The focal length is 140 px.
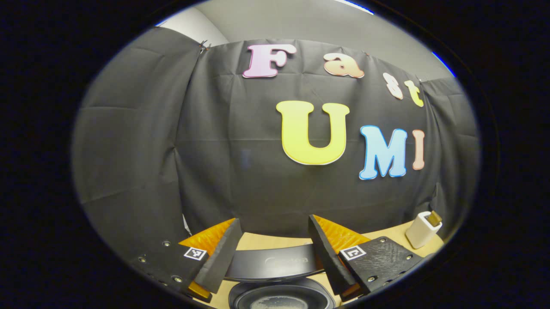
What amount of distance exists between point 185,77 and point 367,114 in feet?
3.64

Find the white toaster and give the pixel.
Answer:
(421,229)

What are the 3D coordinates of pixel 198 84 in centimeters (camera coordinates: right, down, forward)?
(-45.6, -47.6, 61.1)

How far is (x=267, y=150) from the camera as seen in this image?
23.95 inches

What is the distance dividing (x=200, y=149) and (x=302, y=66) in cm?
75.3

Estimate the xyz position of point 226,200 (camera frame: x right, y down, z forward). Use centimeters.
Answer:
(-24.8, 26.0, 62.4)

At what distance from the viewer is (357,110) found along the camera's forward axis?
1.952ft

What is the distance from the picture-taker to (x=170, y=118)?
1.826 feet

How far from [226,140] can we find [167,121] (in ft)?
1.22

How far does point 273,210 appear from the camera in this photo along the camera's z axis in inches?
24.53

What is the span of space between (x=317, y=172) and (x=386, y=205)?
56.9cm

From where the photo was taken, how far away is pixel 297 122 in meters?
0.59

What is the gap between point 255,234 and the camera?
0.63 m

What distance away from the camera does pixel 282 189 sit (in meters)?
0.61

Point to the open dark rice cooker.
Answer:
(275,274)

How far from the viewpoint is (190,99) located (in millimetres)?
616
